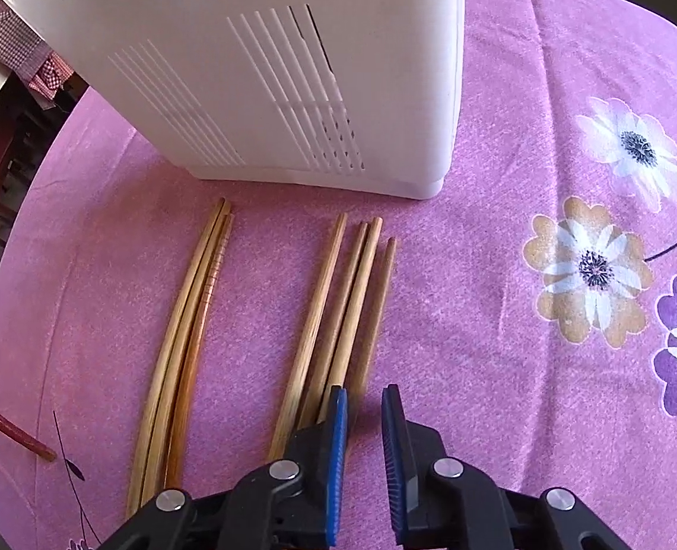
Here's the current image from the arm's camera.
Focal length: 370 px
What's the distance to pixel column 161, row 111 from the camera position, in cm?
about 12.4 centimeters
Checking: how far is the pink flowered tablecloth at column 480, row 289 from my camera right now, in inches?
about 5.2 inches
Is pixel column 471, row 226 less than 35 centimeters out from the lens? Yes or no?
yes
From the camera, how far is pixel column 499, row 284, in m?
about 0.132 meters
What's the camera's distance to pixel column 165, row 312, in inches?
about 6.5 inches
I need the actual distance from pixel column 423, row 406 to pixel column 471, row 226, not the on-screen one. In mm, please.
about 74 millimeters
